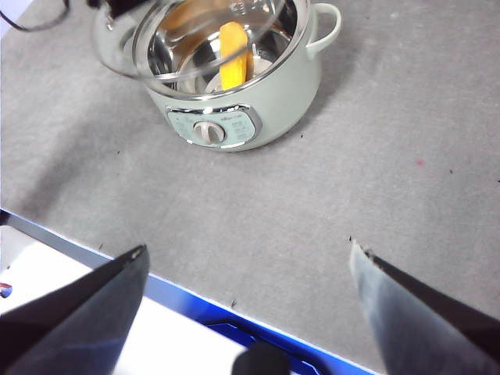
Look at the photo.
Estimate the sideways and vertical offset of the hovering lid at column 157, row 48 from the gripper's line of sight. Use cm.
Answer: 13.7 centimetres to the left / 7.3 centimetres up
Tell me whether the hand should shift up or down, as the wrist camera sees it, to point at the corn at column 231, row 50.
Answer: up
To center the pot at column 266, row 101 on the gripper's axis, what sideways and vertical motion is required, in cm?
Answer: 1.1 centimetres to the right / 1.5 centimetres up
With 90 centimetres more along my pointing direction, would I still be short of the hovering lid at column 157, row 48?
Answer: no
Looking at the gripper, is the corn at column 231, row 50 off to its left or its right?
Answer: left
Camera distance of the pot at column 266, row 101, in cm?
Answer: about 42.1 centimetres
